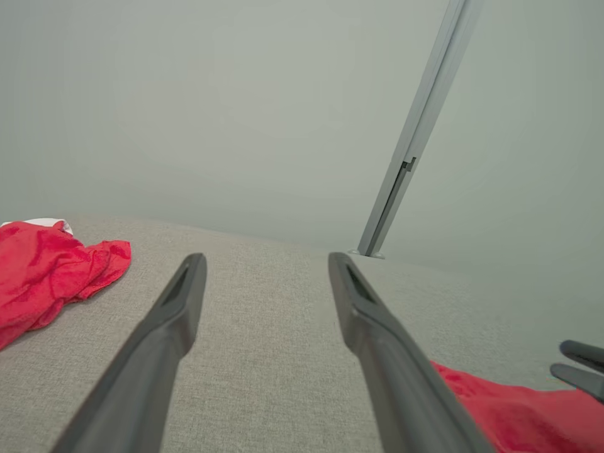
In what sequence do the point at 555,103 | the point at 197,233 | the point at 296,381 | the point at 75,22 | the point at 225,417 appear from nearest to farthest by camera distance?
1. the point at 225,417
2. the point at 296,381
3. the point at 197,233
4. the point at 75,22
5. the point at 555,103

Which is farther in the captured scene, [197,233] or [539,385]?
[197,233]

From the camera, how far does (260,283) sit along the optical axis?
0.363 m

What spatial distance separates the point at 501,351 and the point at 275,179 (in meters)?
0.536

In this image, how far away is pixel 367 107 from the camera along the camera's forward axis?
689 mm

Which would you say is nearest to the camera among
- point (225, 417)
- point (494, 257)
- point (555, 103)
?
point (225, 417)

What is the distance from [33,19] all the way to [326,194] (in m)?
0.696

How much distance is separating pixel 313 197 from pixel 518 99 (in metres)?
0.497

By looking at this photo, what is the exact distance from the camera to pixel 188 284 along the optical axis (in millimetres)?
83

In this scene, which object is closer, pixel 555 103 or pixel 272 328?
pixel 272 328

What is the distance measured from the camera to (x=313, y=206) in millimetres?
771

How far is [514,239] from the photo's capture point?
865 millimetres

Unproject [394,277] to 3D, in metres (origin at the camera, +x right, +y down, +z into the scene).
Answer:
(0.136, 0.076, 0.464)

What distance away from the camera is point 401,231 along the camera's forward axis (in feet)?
2.737

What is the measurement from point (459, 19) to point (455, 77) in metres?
0.106

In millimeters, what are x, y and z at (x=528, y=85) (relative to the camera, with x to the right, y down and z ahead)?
(489, -305, 702)

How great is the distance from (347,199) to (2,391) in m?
0.693

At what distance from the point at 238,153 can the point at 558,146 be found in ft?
2.454

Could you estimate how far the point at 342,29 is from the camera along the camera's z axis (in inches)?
24.52

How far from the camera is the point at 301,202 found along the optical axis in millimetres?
761

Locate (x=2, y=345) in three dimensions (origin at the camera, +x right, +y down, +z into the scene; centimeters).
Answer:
(-23.2, 9.2, 20.7)

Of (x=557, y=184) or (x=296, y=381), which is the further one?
(x=557, y=184)

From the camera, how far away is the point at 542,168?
0.786 meters
